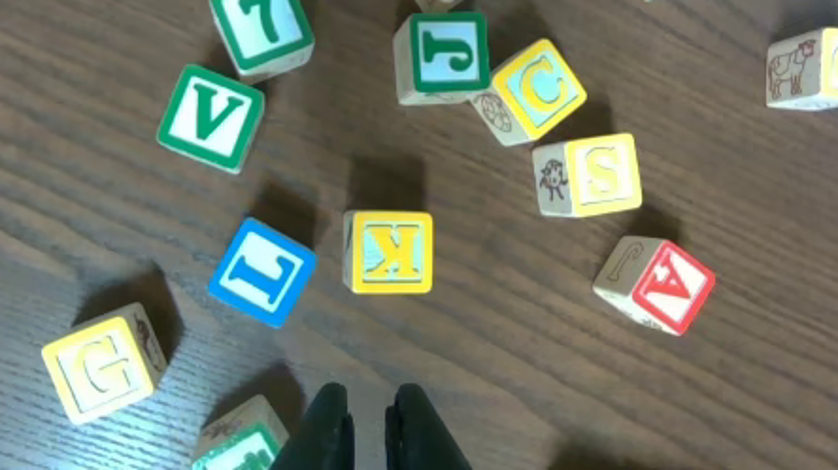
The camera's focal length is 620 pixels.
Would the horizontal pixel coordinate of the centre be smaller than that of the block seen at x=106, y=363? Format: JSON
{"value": "no"}

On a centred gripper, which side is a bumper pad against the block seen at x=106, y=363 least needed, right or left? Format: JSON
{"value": "right"}

